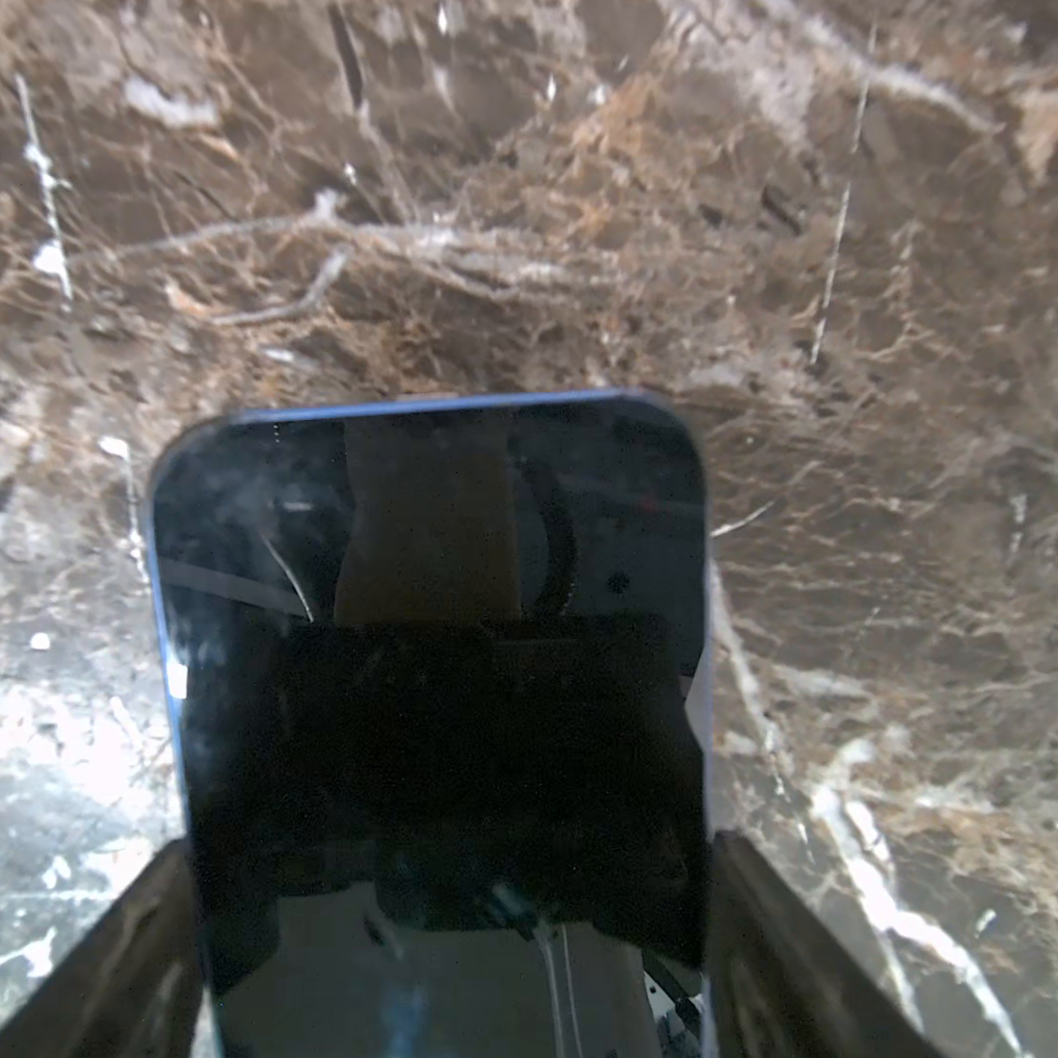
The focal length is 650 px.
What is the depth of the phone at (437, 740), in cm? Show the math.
True span: about 7.6 cm
Endpoints: (178, 743), (706, 738)
Span in pixels = sqrt((706 - 178)^2 + (743 - 738)^2) = 528 px
Depth = focal length * true span / span in pixels = 650 * 7.6 / 528 = 9.4 cm
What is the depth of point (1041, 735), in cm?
13.4
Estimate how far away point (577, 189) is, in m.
0.118
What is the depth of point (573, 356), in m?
0.120
